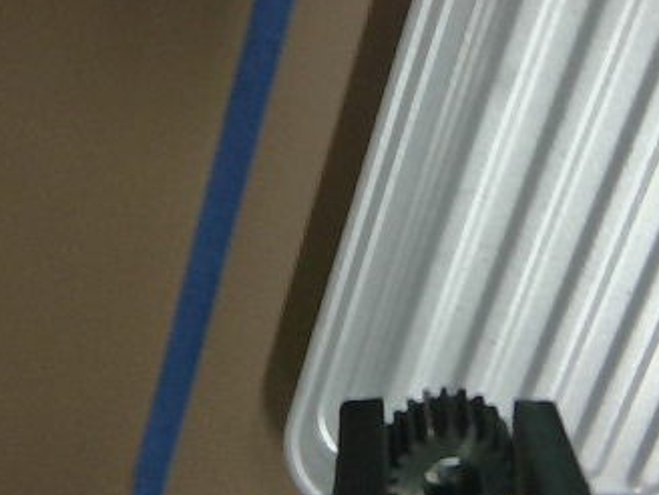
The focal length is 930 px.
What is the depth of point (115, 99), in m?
0.24
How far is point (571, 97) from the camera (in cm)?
24.1
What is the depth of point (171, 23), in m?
0.24
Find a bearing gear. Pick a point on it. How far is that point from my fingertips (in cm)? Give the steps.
Where the fingertips would meet: pixel (448, 459), depth ≈ 16.0 cm
Bearing gear: pixel (449, 443), depth ≈ 14.4 cm
Forward = object depth - fingertip depth = 14.4 - 16.0 = -1.6 cm
Right of the fingertips ≈ -0.1 cm
Down from the fingertips ≈ -0.8 cm
Distance = √(forward² + right² + down²) = √((-1.6)² + (-0.1)² + (-0.8)²) = 1.8 cm
